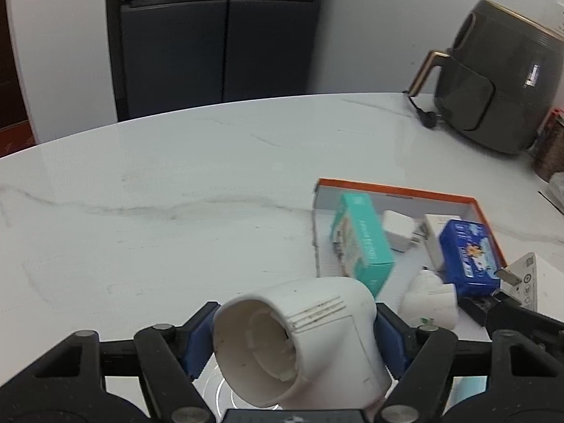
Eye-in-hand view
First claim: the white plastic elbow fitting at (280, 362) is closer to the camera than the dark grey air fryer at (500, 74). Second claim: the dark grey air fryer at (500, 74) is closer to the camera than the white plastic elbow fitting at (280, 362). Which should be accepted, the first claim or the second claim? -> the first claim
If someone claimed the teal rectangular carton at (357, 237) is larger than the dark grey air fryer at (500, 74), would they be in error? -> yes
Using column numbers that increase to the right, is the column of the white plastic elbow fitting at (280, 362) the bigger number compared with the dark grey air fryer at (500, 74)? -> no
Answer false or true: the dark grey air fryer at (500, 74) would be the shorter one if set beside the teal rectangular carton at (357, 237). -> false
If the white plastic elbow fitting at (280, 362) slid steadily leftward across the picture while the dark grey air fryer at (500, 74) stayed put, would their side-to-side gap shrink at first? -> no
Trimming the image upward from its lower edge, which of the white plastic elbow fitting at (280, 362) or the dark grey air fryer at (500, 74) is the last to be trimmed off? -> the dark grey air fryer
